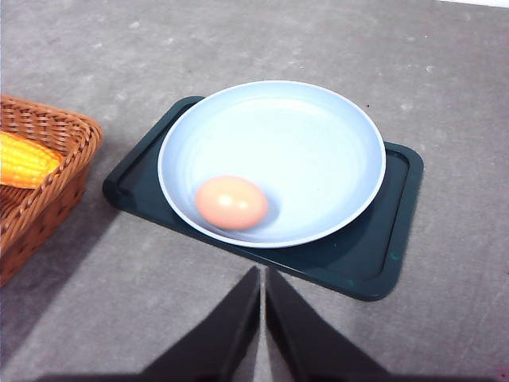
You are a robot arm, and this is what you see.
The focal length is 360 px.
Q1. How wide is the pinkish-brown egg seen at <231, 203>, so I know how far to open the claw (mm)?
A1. 56 mm

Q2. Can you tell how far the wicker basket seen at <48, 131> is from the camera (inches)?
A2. 12.8 in

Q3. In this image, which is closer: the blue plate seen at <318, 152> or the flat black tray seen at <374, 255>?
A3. the flat black tray

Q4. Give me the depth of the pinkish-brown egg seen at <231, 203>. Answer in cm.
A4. 27.1 cm

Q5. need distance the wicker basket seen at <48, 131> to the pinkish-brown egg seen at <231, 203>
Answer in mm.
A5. 189 mm

